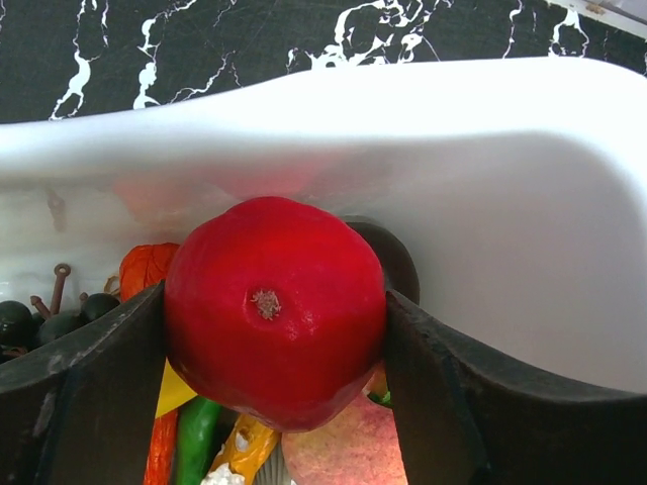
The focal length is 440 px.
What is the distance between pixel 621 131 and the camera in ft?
0.34

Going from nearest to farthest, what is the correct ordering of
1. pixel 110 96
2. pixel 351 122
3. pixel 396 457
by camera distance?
pixel 351 122 < pixel 396 457 < pixel 110 96

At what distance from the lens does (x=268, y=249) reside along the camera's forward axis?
0.11 meters

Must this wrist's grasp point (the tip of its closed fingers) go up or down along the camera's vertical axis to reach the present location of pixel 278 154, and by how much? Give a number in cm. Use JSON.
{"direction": "up", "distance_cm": 4.0}

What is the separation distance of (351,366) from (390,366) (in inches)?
0.97

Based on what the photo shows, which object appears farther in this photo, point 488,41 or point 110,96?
point 488,41

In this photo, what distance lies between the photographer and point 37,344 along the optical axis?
171 millimetres

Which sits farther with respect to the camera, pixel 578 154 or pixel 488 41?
pixel 488 41

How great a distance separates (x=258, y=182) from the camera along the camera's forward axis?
4.91 inches

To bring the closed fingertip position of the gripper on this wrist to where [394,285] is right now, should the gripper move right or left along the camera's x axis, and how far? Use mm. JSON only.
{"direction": "right", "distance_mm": 46}

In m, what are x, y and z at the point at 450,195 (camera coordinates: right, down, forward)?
(0.041, -0.015, 0.146)

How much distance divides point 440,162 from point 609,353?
0.217ft

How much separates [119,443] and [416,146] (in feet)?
0.32

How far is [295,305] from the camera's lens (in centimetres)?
10.9

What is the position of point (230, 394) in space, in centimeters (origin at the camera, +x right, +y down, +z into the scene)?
(-2.5, 4.1, 11.5)

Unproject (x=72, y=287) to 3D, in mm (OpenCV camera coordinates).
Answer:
(-122, 22, 201)

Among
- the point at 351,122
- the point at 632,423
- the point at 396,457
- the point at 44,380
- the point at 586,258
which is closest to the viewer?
the point at 632,423

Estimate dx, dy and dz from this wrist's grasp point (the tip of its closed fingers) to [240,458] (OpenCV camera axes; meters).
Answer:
(-0.018, 0.069, 0.028)

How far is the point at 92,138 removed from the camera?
84mm

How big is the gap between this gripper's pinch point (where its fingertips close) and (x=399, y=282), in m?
0.06

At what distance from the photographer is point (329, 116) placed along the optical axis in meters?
0.09

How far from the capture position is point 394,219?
0.19m

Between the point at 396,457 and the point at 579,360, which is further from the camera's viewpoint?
the point at 396,457

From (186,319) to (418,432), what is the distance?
0.216 ft

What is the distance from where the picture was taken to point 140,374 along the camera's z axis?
11.2 cm

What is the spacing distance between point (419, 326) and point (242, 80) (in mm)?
174
